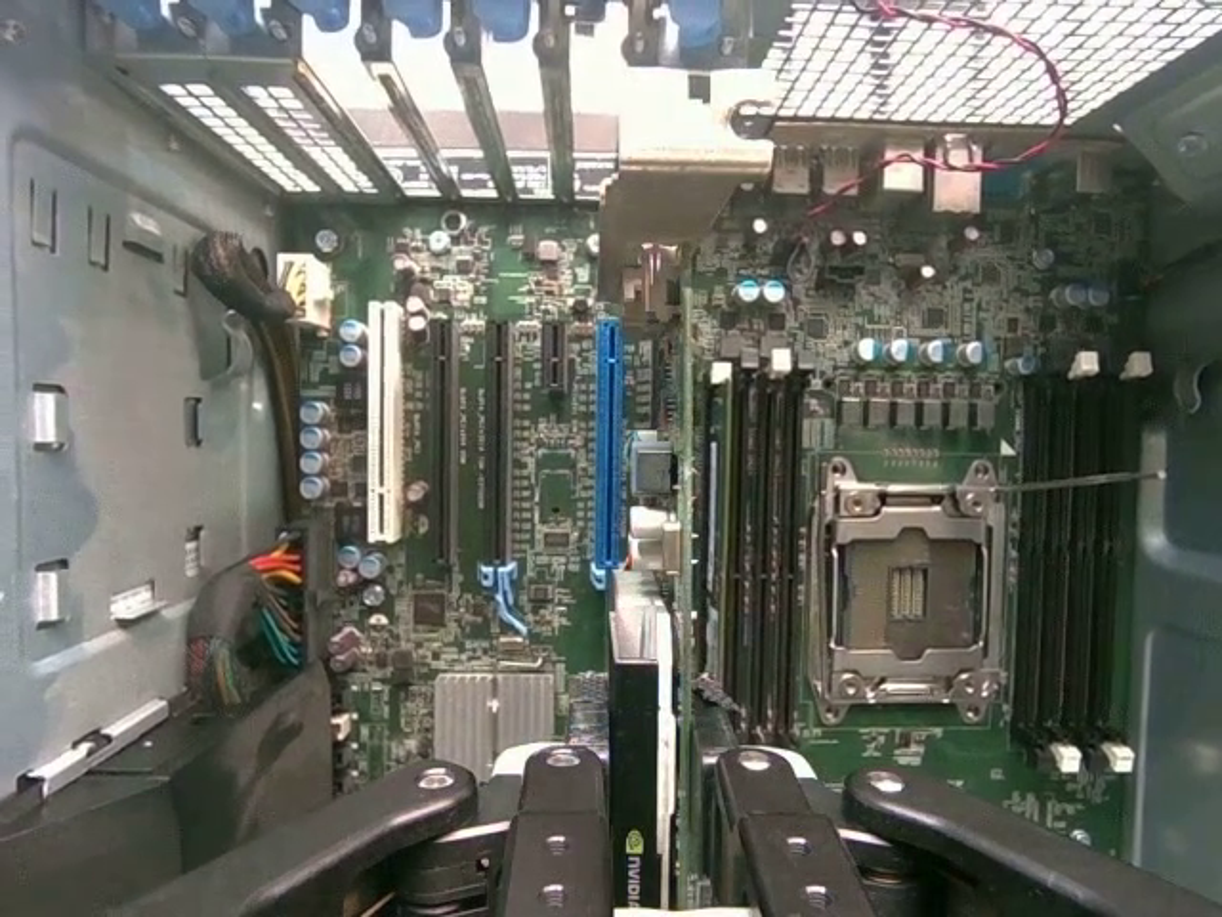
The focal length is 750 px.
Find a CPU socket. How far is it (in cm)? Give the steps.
Location: (905, 568)
Opposite edges: (903, 702), (908, 484)
Size in the image = sqrt((908 - 903)^2 + (702 - 484)^2) = 218 px
True size ≈ 8.3 cm
Depth = focal length * true size / size in the image = 750 * 8.3 / 218 = 28.6 cm
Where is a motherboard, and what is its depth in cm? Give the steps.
Location: (902, 363)
Opposite edges: (314, 511), (1129, 511)
Size in the image = 1129 - 314 = 815 px
True size ≈ 31.2 cm
Depth = focal length * true size / size in the image = 750 * 31.2 / 815 = 28.7 cm
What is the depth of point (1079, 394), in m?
0.280
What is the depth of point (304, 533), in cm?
25.9
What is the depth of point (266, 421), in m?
0.269
